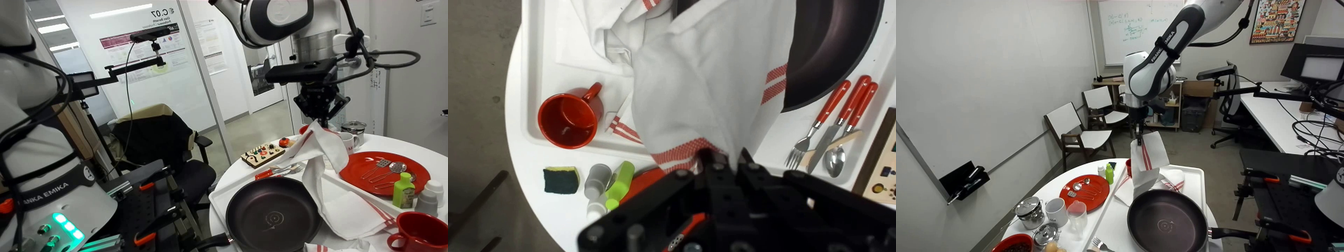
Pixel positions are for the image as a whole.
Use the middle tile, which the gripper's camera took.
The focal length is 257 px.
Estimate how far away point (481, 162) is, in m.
1.31
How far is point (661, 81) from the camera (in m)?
0.15
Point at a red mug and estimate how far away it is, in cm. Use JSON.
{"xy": [568, 119], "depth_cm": 48.1}
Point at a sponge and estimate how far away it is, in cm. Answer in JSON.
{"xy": [561, 180], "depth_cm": 51.2}
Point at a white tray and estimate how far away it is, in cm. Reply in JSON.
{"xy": [532, 87], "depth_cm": 45.1}
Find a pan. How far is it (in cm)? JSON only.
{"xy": [822, 59], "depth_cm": 42.3}
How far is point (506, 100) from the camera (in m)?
0.47
